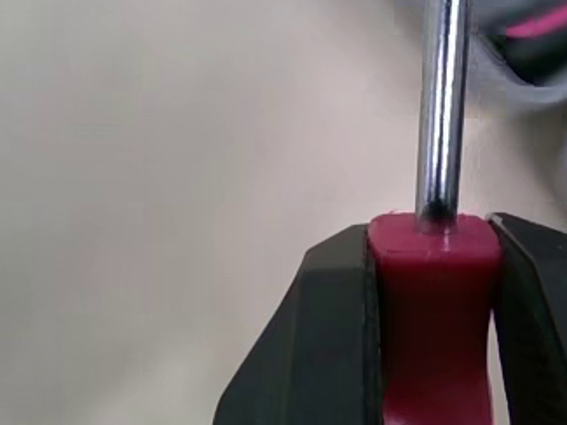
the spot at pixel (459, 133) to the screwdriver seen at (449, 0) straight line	0.017 m
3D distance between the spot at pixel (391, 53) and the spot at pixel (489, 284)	0.121 m
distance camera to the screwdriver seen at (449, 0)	0.084 m
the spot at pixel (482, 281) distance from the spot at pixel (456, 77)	0.027 m
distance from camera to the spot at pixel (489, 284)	0.087 m
